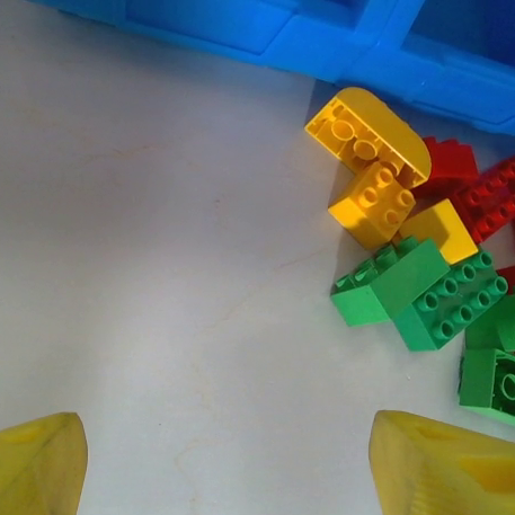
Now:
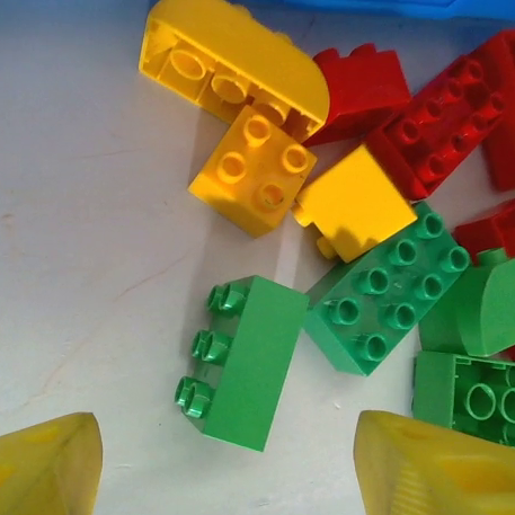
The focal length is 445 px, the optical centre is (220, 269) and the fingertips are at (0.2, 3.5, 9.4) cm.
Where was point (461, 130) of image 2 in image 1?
[505, 204]
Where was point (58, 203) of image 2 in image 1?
[247, 200]
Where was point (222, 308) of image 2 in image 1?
[355, 280]
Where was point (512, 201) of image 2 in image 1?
out of view
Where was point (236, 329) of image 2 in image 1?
[364, 293]
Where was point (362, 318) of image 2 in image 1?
[438, 309]
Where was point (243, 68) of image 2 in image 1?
[383, 136]
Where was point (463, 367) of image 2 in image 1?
[499, 362]
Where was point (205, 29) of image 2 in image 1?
[364, 109]
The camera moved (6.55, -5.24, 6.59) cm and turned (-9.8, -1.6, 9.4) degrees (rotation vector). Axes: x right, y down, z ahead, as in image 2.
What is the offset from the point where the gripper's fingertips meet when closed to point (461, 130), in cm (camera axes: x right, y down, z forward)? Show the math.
In image 1: (505, 204)
Lens distortion: small
Corrected for the turn = (505, 204) rotated by (9.8, 1.6, -9.4) degrees = (516, 71)
Disparity in y = 71 - 130 = -59 px
Pixels from centre = 71 - 269 = -198 px
Depth = (focal length * move down - pixels from centre * move ahead) / disparity = (445 * (-5.24) - (-198) * 6.59) / (-59) = (-2331.8 - (-1304.82)) / (-59) = -1026.98 / (-59) = 17.4 cm
Right of the camera: about 9.5 cm
Down from the camera: about -5.6 cm
Offset = (right, down, depth) - fingertips = (9.5, -5.6, 17.4) - (0.2, 3.5, 9.4) = (9.3, -9.1, 8.0) cm
Between the fingers? no
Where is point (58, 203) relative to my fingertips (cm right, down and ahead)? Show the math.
In image 1: (247, 200)
Lens distortion: small
Corrected for the turn = (247, 200) rotated by (9.8, 1.6, -9.4) degrees = (242, 114)
Disparity in x = 242 - 58 = 184 px
Pixels from centre = 242 - 220 = 22 px
Depth = (focal length * move right - pixels from centre * move ahead) / disparity = (445 * 6.55 - 22 * 6.59) / 184 = (2914.75 - 144.98) / 184 = 2769.77 / 184 = 15.1 cm
Right of the camera = (x - centre x) * depth / focal length = (58 - 220) * 15.1 / 445 = -5.5 cm
Down from the camera = (y - centre y) * depth / focal length = (203 - 269) * 15.1 / 445 = -2.2 cm
Offset = (right, down, depth) - fingertips = (-5.5, -2.2, 15.1) - (0.2, 3.5, 9.4) = (-5.7, -5.7, 5.7) cm
Between the fingers? no
